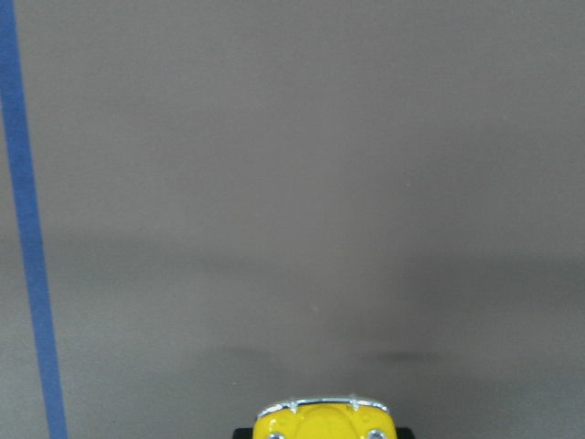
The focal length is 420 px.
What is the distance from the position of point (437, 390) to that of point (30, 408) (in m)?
0.228

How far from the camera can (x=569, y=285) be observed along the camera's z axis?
0.220 metres

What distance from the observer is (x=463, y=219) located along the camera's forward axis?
20.4 cm

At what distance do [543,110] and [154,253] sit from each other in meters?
0.189

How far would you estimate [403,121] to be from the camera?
0.609 ft

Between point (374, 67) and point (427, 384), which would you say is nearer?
point (374, 67)

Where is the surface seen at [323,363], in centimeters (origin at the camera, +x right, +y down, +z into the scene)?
(1.7, 7.7, 23.1)

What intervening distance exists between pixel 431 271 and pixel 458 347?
5.2cm

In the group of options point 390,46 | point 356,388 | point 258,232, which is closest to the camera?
point 390,46

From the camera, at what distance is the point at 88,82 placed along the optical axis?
0.174 m

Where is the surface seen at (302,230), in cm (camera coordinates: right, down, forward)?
(0.5, 0.4, 20.2)

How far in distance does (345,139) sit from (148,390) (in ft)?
0.561

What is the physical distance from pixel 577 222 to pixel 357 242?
0.356 feet

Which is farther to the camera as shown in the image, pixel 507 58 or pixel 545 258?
pixel 545 258

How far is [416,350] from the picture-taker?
9.09 inches

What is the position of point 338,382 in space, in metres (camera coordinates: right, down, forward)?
(0.026, 0.090, 0.237)

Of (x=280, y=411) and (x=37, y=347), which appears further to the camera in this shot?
(x=37, y=347)

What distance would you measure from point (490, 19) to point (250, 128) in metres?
0.108

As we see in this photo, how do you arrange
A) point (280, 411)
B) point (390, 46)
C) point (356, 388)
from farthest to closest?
point (356, 388) > point (390, 46) > point (280, 411)

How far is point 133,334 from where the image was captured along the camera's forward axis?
0.718 ft

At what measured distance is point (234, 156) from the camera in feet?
0.616

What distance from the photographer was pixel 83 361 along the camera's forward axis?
0.224m

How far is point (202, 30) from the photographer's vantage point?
0.169m
